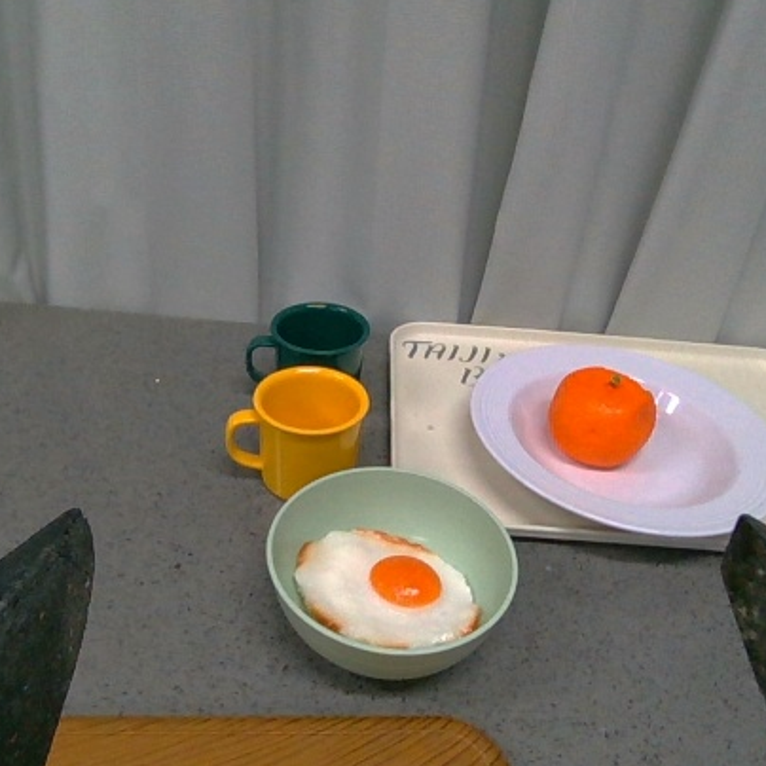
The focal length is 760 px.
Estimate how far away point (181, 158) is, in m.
0.65
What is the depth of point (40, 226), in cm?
71.9
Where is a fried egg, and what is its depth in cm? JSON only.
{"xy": [374, 586], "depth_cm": 42.8}
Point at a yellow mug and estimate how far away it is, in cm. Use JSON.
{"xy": [310, 408], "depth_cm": 54.2}
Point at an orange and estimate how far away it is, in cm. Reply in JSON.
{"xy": [601, 412], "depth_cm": 53.3}
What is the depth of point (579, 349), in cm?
66.2
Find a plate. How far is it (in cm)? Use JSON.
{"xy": [710, 465], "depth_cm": 57.4}
